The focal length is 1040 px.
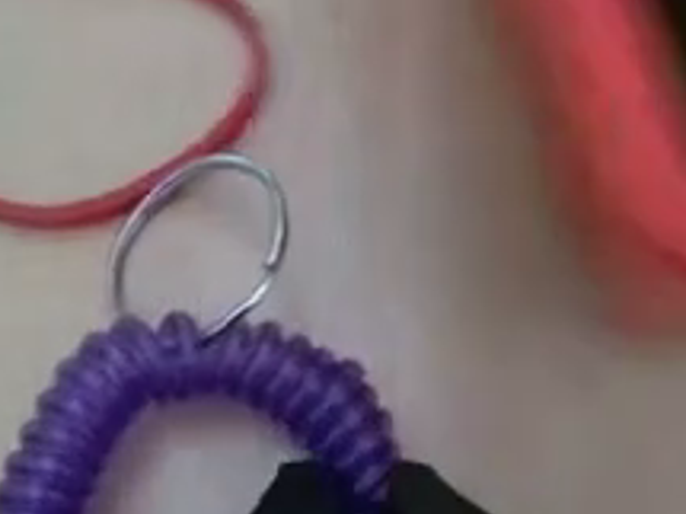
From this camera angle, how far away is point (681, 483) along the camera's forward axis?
0.107 meters

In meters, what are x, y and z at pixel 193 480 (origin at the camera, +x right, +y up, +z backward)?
(-0.016, -0.024, -0.107)

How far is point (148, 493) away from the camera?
4.20 inches

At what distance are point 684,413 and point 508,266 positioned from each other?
0.024 metres

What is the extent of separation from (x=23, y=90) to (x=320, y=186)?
37 millimetres

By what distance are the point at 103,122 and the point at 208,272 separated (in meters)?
0.023

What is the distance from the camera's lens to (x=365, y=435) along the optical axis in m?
0.104

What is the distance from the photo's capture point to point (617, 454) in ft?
0.354

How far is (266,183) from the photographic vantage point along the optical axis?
0.117 m

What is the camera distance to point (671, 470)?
0.352 ft

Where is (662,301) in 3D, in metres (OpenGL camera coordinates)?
(0.034, -0.005, -0.113)

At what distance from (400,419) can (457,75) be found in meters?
0.041

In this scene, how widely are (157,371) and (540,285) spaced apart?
4.2 cm

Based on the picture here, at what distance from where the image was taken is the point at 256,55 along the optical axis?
12.3cm

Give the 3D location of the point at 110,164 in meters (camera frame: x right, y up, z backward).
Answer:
(-0.027, 0.011, -0.118)

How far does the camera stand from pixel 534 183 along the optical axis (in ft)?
0.385

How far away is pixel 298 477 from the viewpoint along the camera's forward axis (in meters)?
0.100
